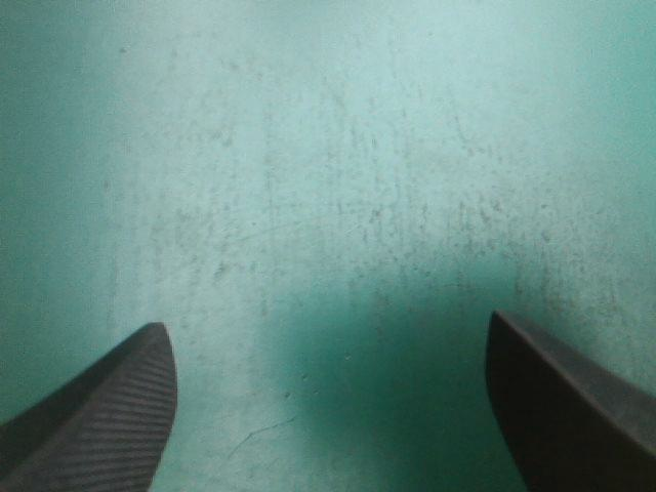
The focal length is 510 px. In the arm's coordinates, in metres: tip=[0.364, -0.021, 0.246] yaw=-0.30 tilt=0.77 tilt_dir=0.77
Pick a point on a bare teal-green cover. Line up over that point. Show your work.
Bare teal-green cover: at (328, 185)
Going straight down, the gripper lands at: (190, 371)
Gap right in the picture ≈ 0.085 m
Gap up in the picture ≈ 0.118 m
Picture right, in the arm's axes = (cos(yaw), sin(yaw)) = (cos(-0.30), sin(-0.30)) = (0.955, -0.296)
Picture up, in the arm's axes = (-sin(yaw), cos(yaw)) = (0.296, 0.955)
Move = gap right * picture right + gap up * picture up = 0.085 * (0.955, -0.296) + 0.118 * (0.296, 0.955) = (0.116, 0.088) m
New position = tip + move = (0.364, -0.021) + (0.116, 0.088) = (0.480, 0.067) m
Distance to move = sqrt(0.116^2 + 0.088^2) = 0.146 m
Lined up before moving (within 0.02 m)? 0.146 >= 0.02, so no
